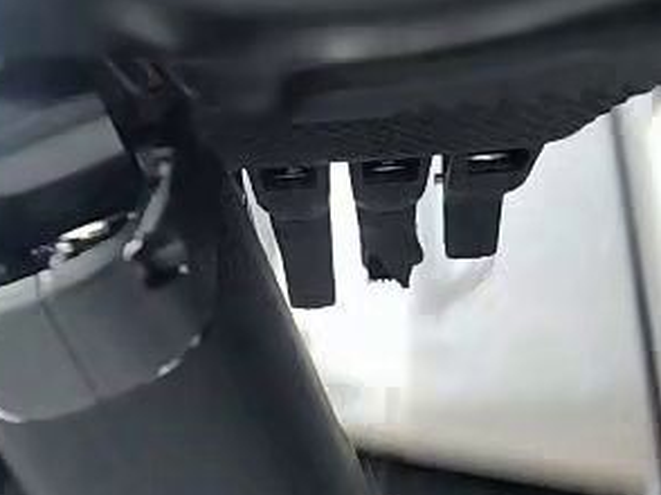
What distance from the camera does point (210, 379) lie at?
6.7 cm

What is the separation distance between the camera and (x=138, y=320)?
0.06m

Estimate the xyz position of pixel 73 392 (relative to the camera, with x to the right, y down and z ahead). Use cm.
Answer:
(-2.4, 1.4, 6.1)

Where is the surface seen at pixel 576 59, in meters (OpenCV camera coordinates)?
(0.019, -0.014, 0.057)

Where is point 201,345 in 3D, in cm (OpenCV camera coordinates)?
(-1.3, 1.0, 6.5)

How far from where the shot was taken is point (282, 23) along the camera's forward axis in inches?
2.07

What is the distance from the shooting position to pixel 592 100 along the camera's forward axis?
66 millimetres

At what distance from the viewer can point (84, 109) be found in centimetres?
5.7

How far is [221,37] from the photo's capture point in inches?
2.10

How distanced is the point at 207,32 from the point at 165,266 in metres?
0.02

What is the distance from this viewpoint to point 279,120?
0.06m

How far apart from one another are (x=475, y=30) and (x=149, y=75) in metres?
0.03

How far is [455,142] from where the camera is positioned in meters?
0.08

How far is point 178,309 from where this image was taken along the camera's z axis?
0.06 metres
